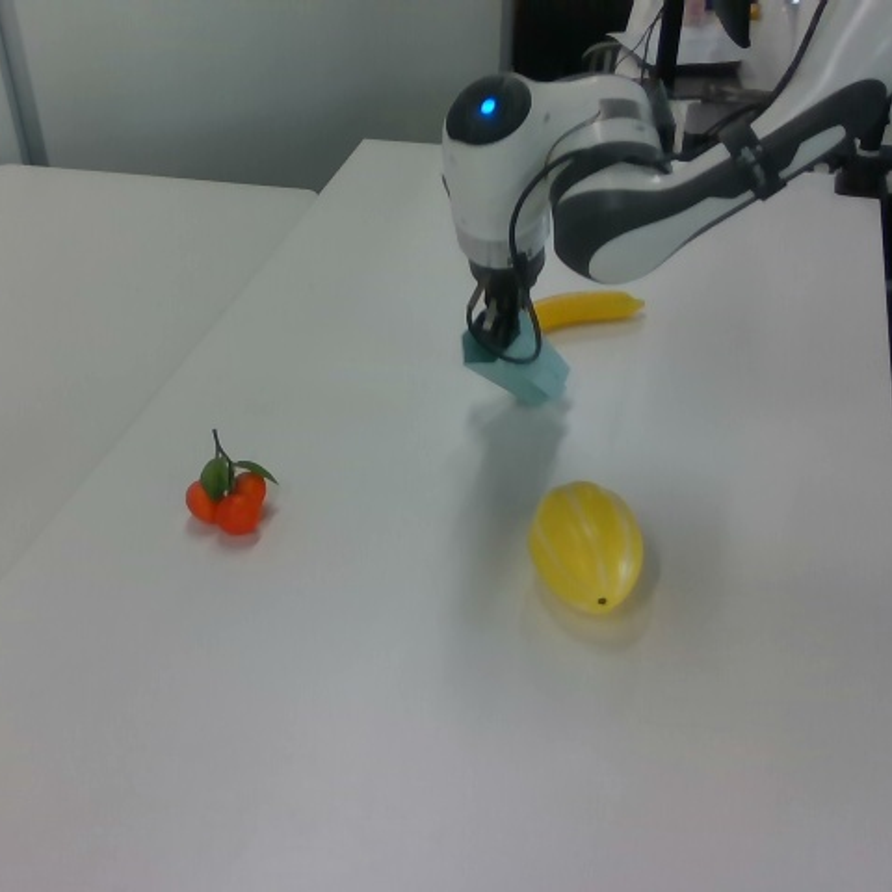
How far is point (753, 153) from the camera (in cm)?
84.1
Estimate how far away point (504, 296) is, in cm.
111.4
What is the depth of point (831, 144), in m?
0.843
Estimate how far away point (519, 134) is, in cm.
89.9
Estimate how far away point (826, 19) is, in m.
0.817
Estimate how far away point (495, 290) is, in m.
1.102
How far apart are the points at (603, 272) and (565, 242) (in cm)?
3.8
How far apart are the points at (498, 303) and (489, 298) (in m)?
0.011
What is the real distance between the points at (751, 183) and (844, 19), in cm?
12.5
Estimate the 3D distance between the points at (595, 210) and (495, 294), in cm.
22.5
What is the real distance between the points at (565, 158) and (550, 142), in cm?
2.1
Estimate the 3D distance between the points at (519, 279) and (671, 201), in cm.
22.7
